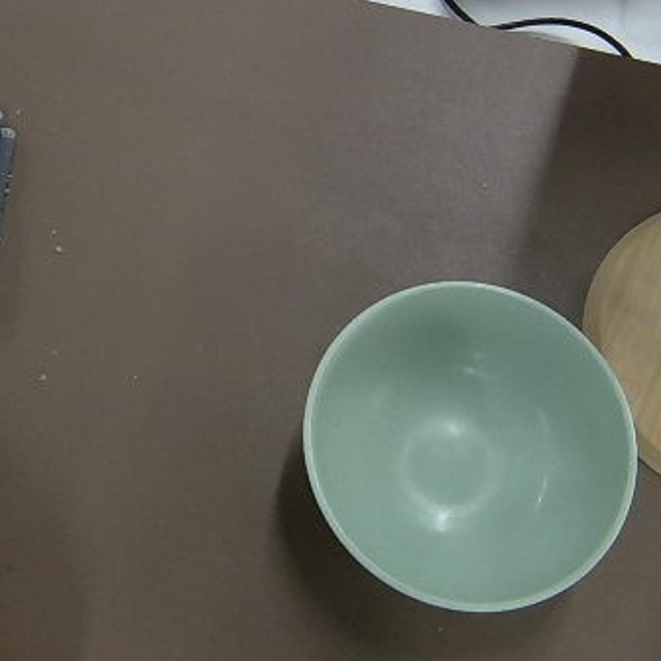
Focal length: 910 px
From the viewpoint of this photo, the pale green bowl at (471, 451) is 41.4 cm away.
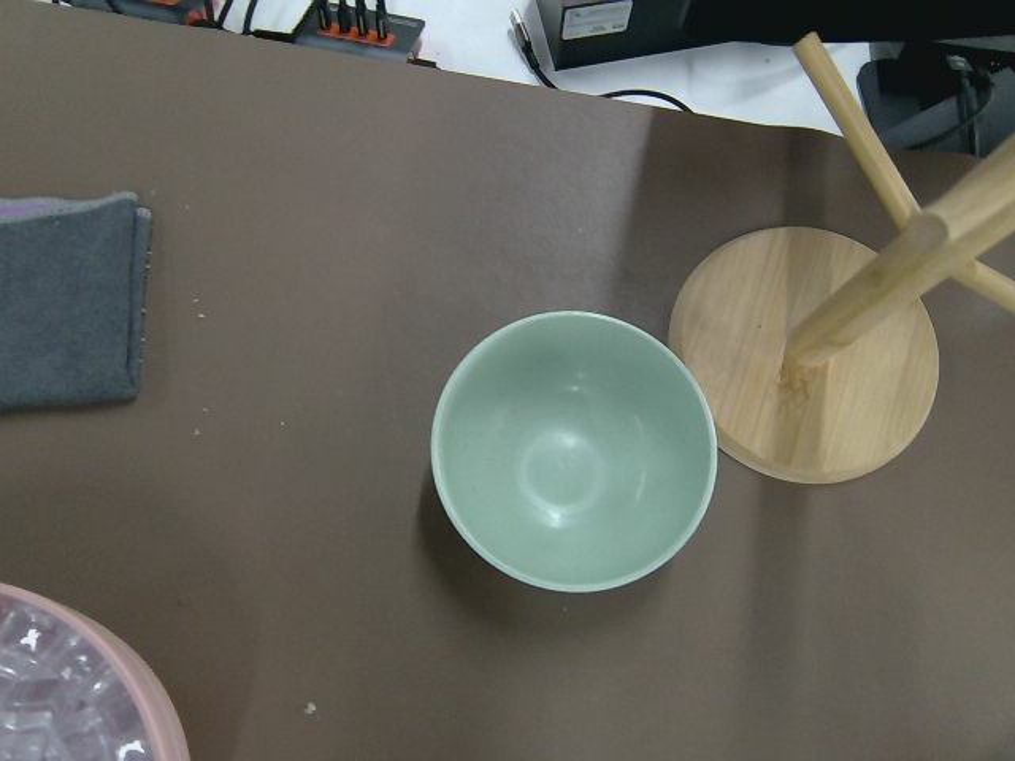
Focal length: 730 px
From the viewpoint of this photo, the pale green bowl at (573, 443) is 38.9 cm away.
